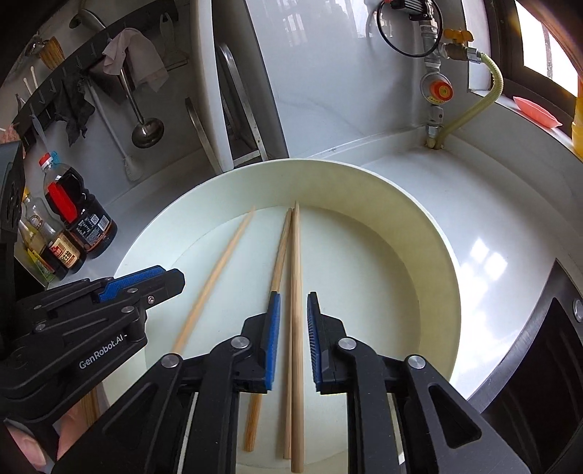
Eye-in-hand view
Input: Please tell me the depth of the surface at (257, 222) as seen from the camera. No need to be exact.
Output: About 10 inches.
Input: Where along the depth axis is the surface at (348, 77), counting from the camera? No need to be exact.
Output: About 9 inches.
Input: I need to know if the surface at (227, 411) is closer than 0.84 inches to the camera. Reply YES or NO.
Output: NO.
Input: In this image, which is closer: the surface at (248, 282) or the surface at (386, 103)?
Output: The surface at (248, 282).
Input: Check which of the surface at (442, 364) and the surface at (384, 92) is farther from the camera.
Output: The surface at (384, 92).
